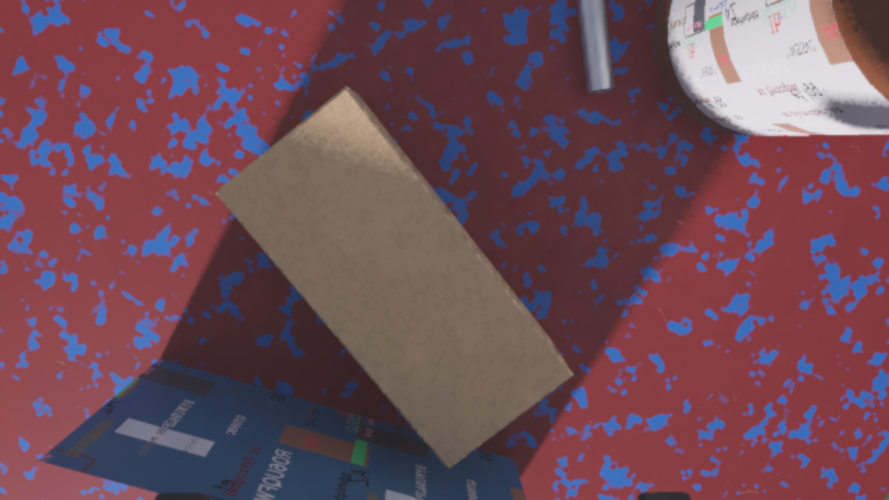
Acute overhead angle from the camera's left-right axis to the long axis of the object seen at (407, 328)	52 deg
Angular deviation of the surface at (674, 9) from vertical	0 deg
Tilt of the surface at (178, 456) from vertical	0 deg
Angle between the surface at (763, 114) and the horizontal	90 deg
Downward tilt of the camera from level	81 deg
